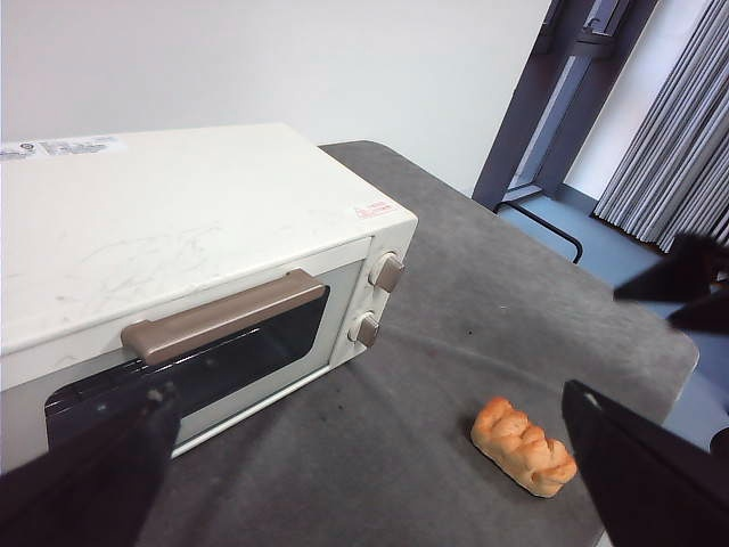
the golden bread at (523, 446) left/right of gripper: Right
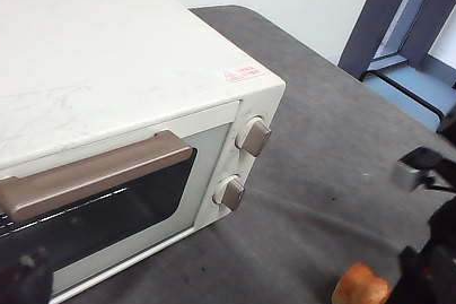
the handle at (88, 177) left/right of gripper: Left
